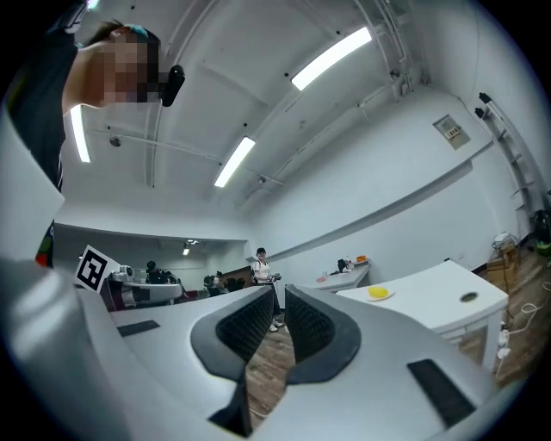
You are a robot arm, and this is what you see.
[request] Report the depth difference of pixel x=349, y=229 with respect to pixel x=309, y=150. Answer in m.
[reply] -0.37 metres.
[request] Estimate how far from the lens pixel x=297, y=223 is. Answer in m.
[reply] 2.81 metres.
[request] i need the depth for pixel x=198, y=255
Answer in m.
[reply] 6.30 metres.
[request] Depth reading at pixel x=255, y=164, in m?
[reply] 2.81 metres.
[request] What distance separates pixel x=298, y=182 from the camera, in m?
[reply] 2.88 metres.
